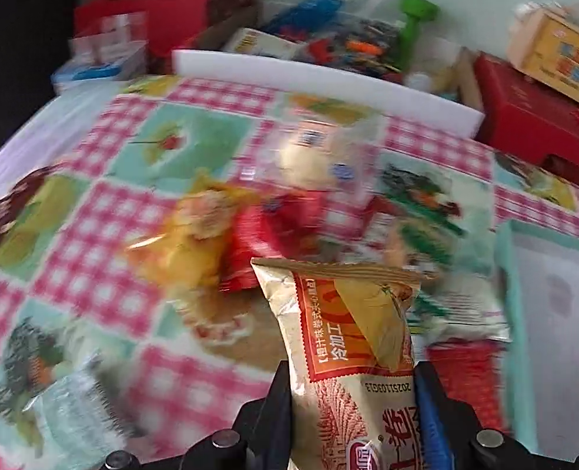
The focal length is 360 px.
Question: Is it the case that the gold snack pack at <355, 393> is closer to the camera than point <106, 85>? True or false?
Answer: true

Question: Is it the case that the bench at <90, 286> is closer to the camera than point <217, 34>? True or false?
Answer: true

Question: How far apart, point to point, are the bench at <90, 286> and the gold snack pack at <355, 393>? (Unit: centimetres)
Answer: 23.1

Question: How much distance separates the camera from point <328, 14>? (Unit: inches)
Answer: 22.4

